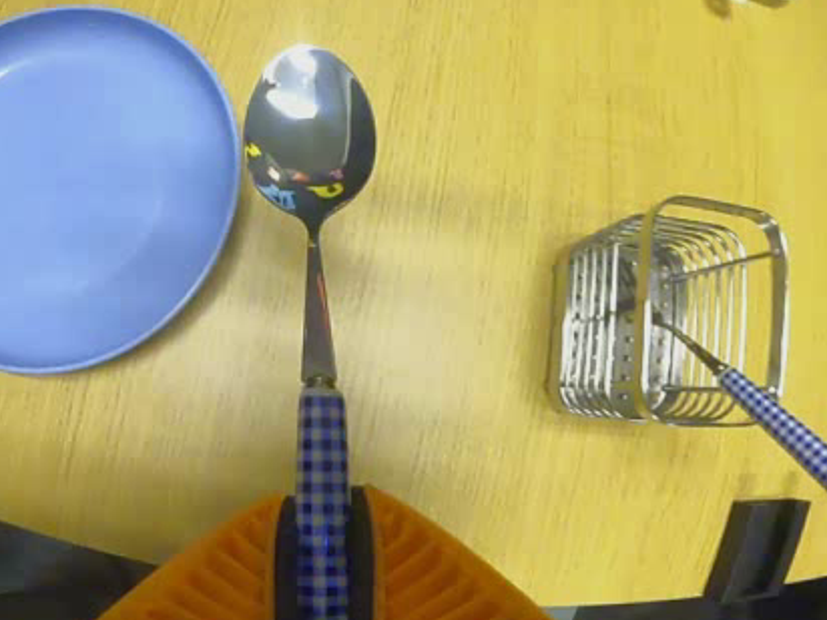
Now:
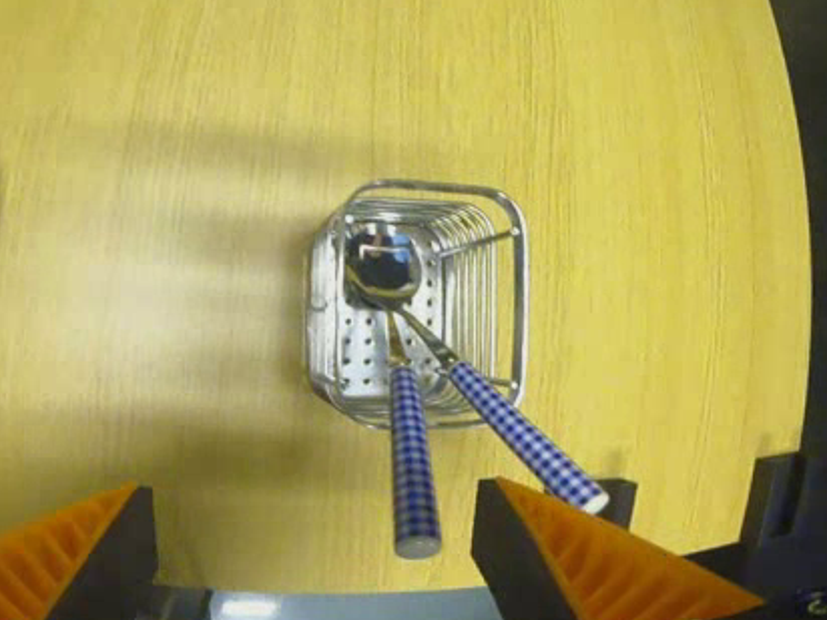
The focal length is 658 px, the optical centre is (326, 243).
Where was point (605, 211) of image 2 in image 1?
[797, 247]
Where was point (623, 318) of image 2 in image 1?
[808, 347]
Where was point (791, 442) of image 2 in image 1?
out of view
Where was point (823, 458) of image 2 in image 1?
out of view
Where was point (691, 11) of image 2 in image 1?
out of view
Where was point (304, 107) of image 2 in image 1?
[549, 129]
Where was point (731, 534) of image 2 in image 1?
out of view
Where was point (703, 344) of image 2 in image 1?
out of view
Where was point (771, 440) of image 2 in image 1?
out of view
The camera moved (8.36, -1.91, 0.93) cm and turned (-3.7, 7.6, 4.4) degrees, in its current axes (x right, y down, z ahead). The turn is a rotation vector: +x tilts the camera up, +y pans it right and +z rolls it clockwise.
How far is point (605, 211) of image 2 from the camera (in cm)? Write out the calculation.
In image 1: (797, 247)
Lens distortion: too large to triangulate
Depth by eye ≈ 36.5 cm
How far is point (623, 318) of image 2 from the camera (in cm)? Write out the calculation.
In image 1: (808, 347)
Lens distortion: too large to triangulate
Depth by eye ≈ 35.4 cm
